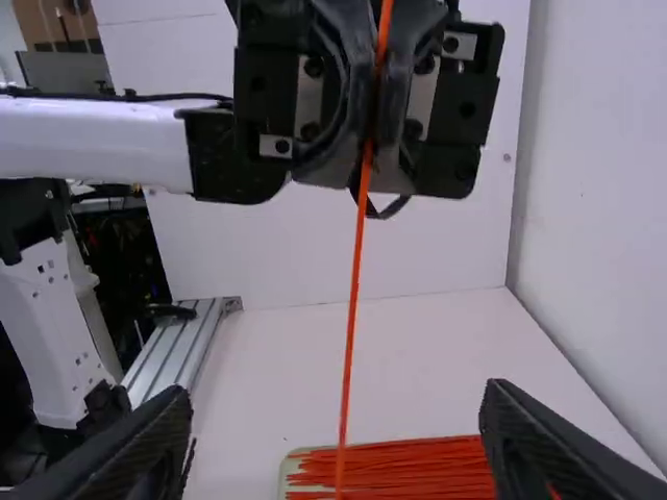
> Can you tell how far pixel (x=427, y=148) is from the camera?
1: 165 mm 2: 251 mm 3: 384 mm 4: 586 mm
1
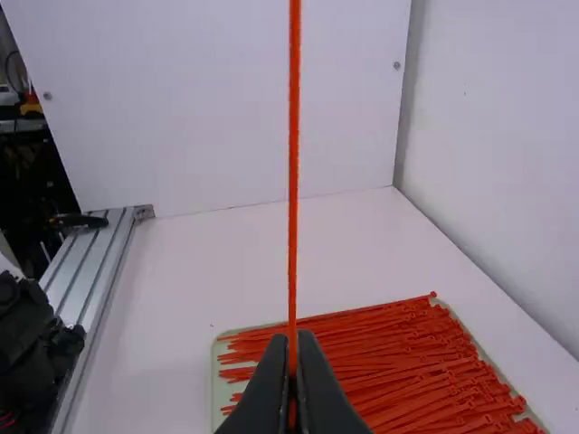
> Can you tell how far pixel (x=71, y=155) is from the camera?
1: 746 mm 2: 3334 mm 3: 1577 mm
1
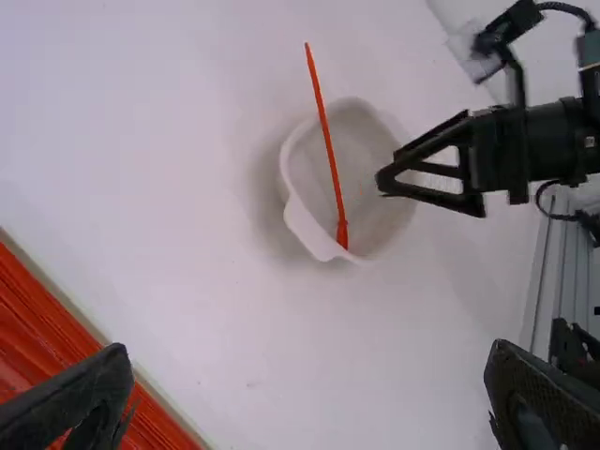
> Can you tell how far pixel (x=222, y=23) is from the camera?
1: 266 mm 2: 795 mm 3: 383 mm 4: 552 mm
3
